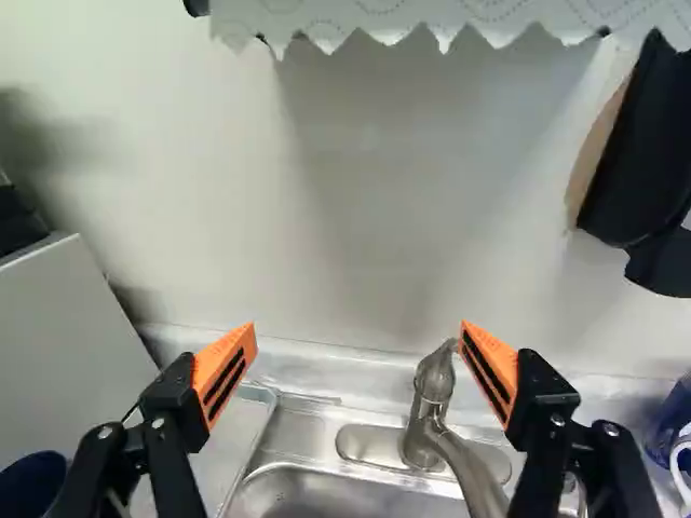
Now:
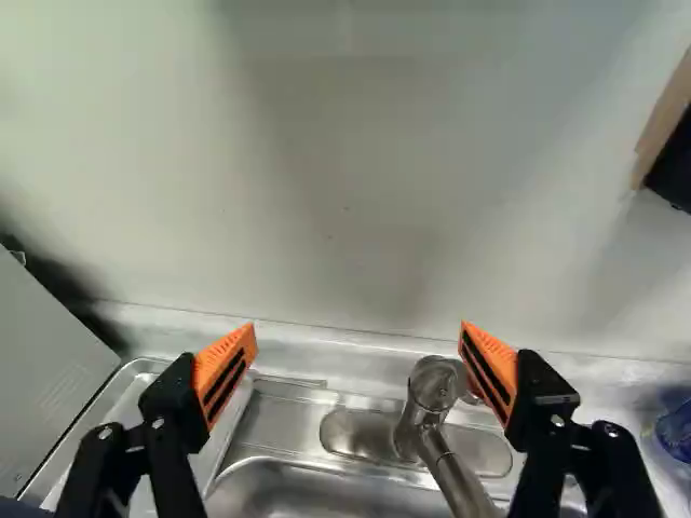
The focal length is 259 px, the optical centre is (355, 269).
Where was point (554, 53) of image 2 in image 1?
[497, 147]
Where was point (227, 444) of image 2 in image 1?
[252, 452]
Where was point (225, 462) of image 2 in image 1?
[250, 468]
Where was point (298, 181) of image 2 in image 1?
[331, 225]
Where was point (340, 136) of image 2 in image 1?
[362, 195]
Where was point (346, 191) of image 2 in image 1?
[364, 231]
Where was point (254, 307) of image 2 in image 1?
[281, 326]
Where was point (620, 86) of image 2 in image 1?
[543, 164]
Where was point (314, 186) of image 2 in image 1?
[342, 228]
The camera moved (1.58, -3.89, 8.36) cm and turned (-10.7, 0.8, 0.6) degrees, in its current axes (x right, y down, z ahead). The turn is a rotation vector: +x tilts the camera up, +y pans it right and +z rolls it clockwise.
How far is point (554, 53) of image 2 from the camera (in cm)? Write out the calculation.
In image 1: (497, 147)
Lens distortion: too large to triangulate
Depth: about 16.3 cm
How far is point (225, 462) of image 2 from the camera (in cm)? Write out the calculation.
In image 1: (250, 468)
Lens distortion: small
Without the rotation = (250, 468) rotated by (10.7, -0.8, -0.6) degrees = (259, 402)
Shift in y = 402 - 462 = -60 px
Pixels from centre = 402 - 269 = 133 px
Depth = (focal length * move down - pixels from centre * move ahead) / shift = (259 * (-3.89) - 133 * 8.36) / (-60) = (-1007.51 - 1111.88) / (-60) = -2119.39 / (-60) = 35.3 cm
